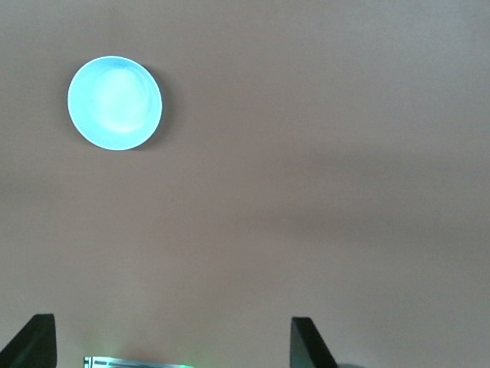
**Question:** gripper aperture needed for the blue bowl at x=114, y=96?
A) 250 mm B) 57 mm C) 119 mm D) 27 mm
**Answer:** C

**Question:** Depth of the blue bowl at x=114, y=96 from the viewer?
A) 547 mm B) 1746 mm C) 978 mm
**Answer:** A

